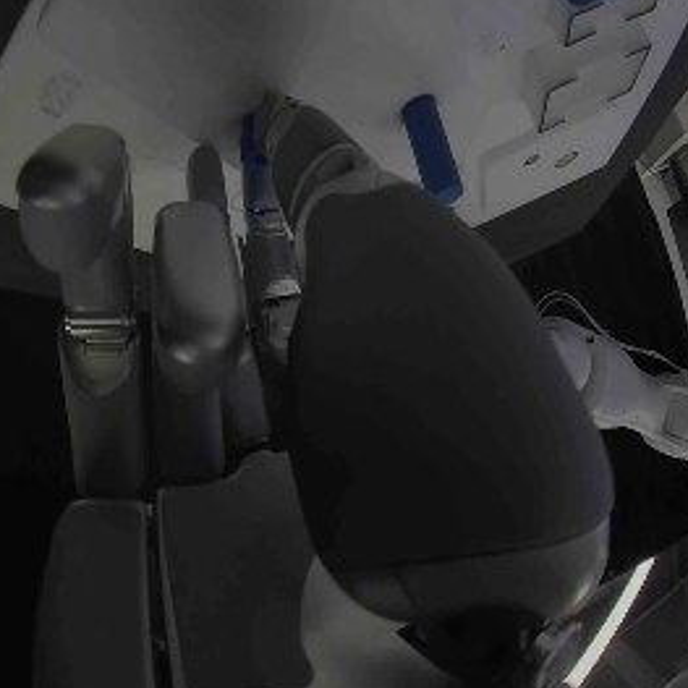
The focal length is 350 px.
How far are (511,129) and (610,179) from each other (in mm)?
329

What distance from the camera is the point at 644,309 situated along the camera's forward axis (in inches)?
42.52

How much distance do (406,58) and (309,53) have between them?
0.125 ft

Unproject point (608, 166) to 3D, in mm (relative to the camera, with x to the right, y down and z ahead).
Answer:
(320, -151, 326)

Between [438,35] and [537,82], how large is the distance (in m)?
0.074

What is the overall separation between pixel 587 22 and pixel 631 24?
3.3 centimetres

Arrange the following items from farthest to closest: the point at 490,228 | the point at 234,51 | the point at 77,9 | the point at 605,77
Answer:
the point at 490,228, the point at 605,77, the point at 234,51, the point at 77,9

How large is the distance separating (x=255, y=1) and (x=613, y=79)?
189mm

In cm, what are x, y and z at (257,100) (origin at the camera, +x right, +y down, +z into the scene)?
(-3.1, -6.8, 10.9)

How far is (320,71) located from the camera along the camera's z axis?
4.14 inches

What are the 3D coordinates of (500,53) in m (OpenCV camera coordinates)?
(0.077, -0.106, 0.132)

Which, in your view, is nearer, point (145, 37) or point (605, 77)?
point (145, 37)

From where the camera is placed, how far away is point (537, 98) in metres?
0.146

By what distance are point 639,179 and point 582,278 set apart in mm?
421

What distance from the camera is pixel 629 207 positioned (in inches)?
42.75

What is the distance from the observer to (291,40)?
8.9 centimetres

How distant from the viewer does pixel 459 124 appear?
0.585ft

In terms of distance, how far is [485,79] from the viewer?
147 millimetres

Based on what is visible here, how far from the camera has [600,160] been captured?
29.5 centimetres

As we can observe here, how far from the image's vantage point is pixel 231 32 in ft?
0.264

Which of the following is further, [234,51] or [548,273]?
[548,273]

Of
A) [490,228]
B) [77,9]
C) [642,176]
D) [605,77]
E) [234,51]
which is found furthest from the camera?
[642,176]

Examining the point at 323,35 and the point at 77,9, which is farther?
the point at 323,35
